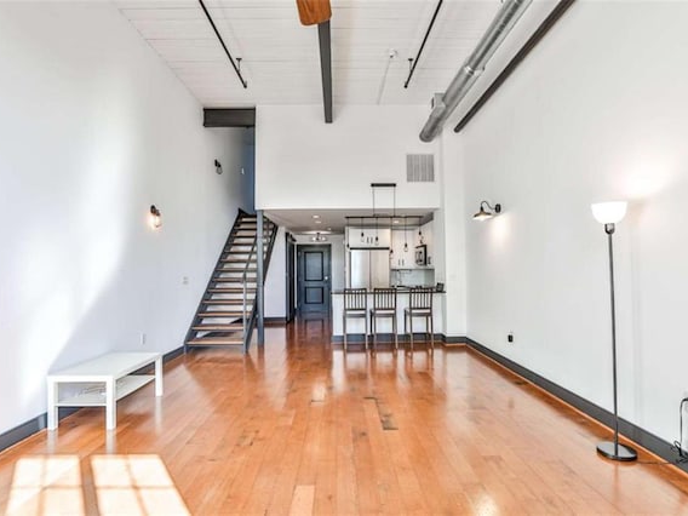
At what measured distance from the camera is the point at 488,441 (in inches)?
114

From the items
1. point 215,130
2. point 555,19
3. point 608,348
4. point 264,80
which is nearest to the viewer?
point 608,348

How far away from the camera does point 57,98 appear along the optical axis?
3407 millimetres

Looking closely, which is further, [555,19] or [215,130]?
[215,130]

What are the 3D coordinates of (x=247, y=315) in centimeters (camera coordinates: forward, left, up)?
(671, 160, -96)

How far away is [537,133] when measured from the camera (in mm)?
4106

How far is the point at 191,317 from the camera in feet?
20.8

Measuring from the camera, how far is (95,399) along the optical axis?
11.1ft

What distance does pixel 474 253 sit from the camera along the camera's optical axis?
240 inches

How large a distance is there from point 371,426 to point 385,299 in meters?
3.58

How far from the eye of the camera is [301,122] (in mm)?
6777

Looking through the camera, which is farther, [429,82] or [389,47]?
[429,82]

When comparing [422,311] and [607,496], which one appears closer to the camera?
[607,496]

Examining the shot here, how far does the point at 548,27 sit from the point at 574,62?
615 millimetres

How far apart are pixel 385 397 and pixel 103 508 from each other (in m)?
2.44

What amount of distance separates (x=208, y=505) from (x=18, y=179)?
2650 millimetres

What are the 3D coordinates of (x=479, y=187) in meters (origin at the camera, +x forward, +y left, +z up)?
(5.85, -1.98, 1.04)

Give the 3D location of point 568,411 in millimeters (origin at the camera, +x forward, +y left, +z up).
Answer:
(3435, -1939, -1321)

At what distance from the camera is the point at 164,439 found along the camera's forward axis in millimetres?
3027

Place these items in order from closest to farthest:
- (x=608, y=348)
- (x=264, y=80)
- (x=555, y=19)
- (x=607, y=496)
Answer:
(x=607, y=496)
(x=608, y=348)
(x=555, y=19)
(x=264, y=80)

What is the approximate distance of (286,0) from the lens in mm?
4064

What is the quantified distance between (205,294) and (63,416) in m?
3.55

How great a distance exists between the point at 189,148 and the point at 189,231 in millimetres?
1306
